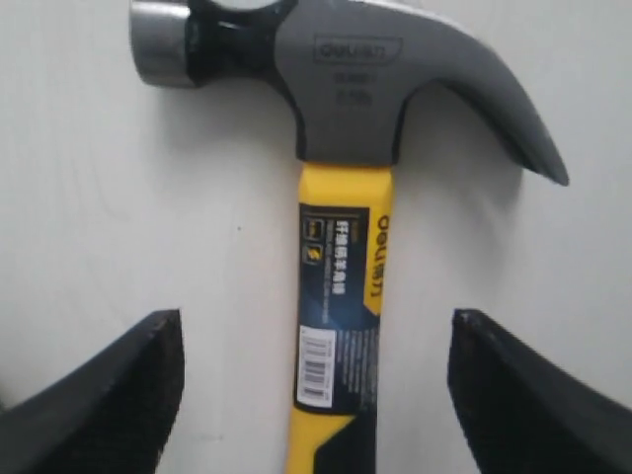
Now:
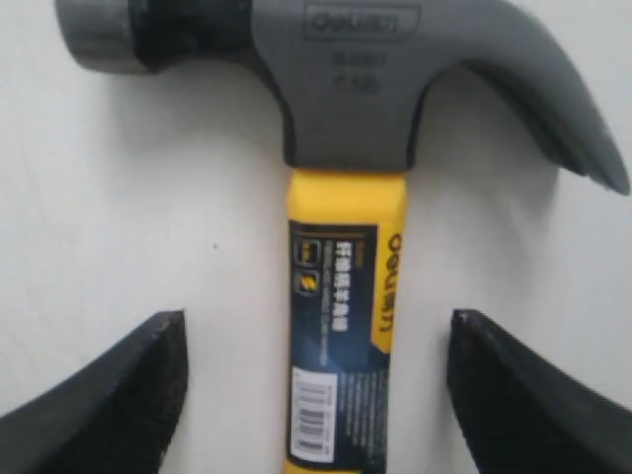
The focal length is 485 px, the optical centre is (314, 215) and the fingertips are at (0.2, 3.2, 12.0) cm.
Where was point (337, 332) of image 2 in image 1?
[336, 295]
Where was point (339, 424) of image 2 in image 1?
[337, 373]
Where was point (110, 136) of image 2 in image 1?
[159, 142]
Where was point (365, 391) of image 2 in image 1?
[359, 346]
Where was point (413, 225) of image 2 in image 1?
[401, 217]
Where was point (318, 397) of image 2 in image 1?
[320, 350]
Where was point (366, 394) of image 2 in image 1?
[360, 348]
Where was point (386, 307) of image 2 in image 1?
[376, 276]
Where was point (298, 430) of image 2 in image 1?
[304, 379]
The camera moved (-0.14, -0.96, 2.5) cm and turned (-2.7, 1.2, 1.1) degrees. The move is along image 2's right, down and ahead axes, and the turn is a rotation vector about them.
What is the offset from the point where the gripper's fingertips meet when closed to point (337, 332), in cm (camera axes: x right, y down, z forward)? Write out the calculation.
Match in image 1: (336, 295)
Lens distortion: small
With the camera's turn undone = (336, 295) rotated by (2.7, -1.2, -1.1) degrees = (327, 271)
Shift in y = 271 - 332 = -61 px
Pixels from centre = 271 - 215 = 56 px
Depth = (focal length * move down - pixels from centre * move ahead) / shift = (485 * (-0.96) - 56 * 2.5) / (-61) = (-465.6 - 140) / (-61) = -605.6 / (-61) = 9.9 cm
Right of the camera = (x - centre x) * depth / focal length = (337 - 314) * 9.9 / 485 = 0.5 cm
Down from the camera = (y - centre y) * depth / focal length = (332 - 215) * 9.9 / 485 = 2.4 cm
Offset = (right, down, depth) - fingertips = (0.5, 2.4, 9.9) - (0.2, 3.2, 12.0) = (0.3, -0.8, -2.1) cm
Is that point where the fingertips would close? maybe
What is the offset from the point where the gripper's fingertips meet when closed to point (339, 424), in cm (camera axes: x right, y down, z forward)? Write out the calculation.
Match in image 1: (337, 373)
Lens distortion: small
With the camera's turn undone = (337, 373) rotated by (2.7, -1.2, -1.1) degrees = (329, 348)
Shift in y = 348 - 424 = -76 px
Pixels from centre = 348 - 215 = 133 px
Depth = (focal length * move down - pixels from centre * move ahead) / shift = (485 * (-0.96) - 133 * 2.5) / (-76) = (-465.6 - 332.5) / (-76) = -798.1 / (-76) = 10.5 cm
Right of the camera = (x - centre x) * depth / focal length = (339 - 314) * 10.5 / 485 = 0.5 cm
Down from the camera = (y - centre y) * depth / focal length = (424 - 215) * 10.5 / 485 = 4.5 cm
Offset = (right, down, depth) - fingertips = (0.5, 4.5, 10.5) - (0.2, 3.2, 12.0) = (0.3, 1.3, -1.5) cm
Is that point where the fingertips would close? yes
